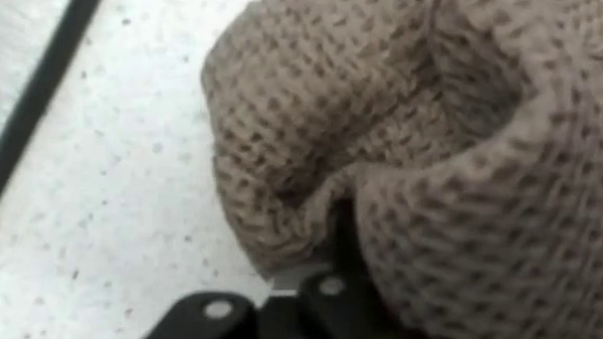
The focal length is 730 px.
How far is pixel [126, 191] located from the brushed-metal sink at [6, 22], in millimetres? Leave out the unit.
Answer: 52
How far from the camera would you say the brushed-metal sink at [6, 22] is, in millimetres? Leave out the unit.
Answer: 190
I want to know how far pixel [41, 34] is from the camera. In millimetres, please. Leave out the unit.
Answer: 189
